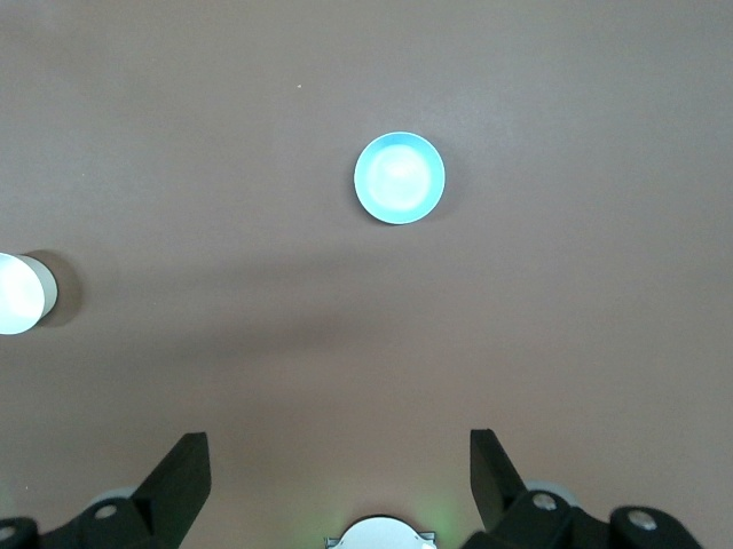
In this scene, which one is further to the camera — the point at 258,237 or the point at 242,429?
the point at 242,429

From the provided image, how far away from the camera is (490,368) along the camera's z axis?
680mm

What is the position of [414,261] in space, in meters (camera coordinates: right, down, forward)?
(0.065, -0.022, 0.650)

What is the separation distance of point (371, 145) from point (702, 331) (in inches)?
22.23

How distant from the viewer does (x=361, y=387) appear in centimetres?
69.1

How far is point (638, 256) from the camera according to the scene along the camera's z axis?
640 millimetres

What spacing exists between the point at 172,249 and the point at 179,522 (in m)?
0.591

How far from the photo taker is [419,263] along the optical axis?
65.1cm

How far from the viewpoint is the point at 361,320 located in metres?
0.670

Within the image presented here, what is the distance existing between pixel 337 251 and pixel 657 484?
0.640 metres

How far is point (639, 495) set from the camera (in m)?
0.717

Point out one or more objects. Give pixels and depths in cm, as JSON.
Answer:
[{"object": "white bowl", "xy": [17, 294], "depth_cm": 61.6}, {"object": "blue bowl", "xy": [399, 177], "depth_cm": 62.0}]

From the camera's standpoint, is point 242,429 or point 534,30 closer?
point 534,30

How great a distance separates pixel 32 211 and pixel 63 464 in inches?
16.53

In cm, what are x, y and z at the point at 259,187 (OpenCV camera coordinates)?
(-15.7, -12.8, 63.4)

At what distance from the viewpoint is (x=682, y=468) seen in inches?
27.78

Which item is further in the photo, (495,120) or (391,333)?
(391,333)

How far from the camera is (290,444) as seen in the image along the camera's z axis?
71.3 centimetres
